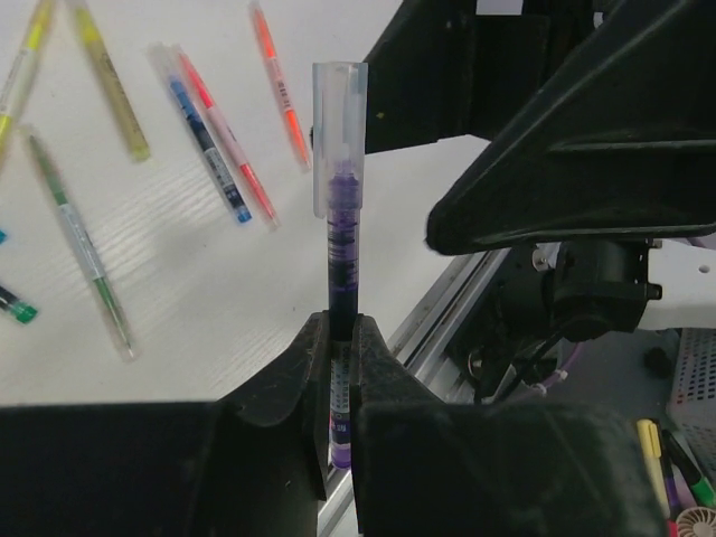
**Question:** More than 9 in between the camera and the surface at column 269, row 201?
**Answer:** yes

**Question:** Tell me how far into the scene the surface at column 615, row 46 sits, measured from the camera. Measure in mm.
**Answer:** 97 mm

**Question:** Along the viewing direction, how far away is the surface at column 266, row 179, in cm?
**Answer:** 34.6 cm

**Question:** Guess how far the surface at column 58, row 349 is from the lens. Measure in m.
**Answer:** 0.247 m

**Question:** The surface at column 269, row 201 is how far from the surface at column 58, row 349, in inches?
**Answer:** 6.6 in

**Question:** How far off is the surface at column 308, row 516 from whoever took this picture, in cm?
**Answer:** 7.6 cm

